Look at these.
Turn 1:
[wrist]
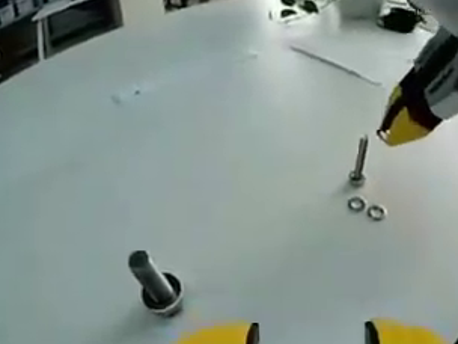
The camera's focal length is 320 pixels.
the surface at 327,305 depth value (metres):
0.24
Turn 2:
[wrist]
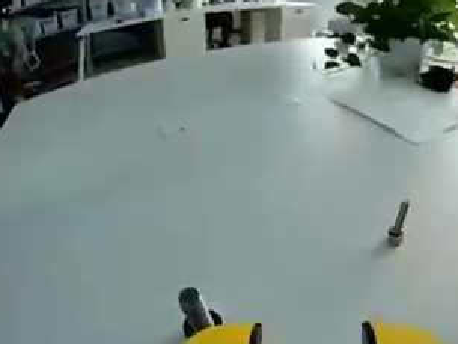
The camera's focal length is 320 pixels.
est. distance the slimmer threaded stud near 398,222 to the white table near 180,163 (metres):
0.34
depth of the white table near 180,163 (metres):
0.51
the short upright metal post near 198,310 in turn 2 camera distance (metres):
0.22
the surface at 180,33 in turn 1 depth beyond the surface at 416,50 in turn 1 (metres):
0.20
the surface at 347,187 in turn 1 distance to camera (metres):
0.33
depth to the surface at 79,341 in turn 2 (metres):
0.26
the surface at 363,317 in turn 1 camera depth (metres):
0.22
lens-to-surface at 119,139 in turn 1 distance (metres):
0.46
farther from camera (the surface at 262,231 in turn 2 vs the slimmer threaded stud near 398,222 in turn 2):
surface at 262,231 in turn 2
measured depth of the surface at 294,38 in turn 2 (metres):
3.17
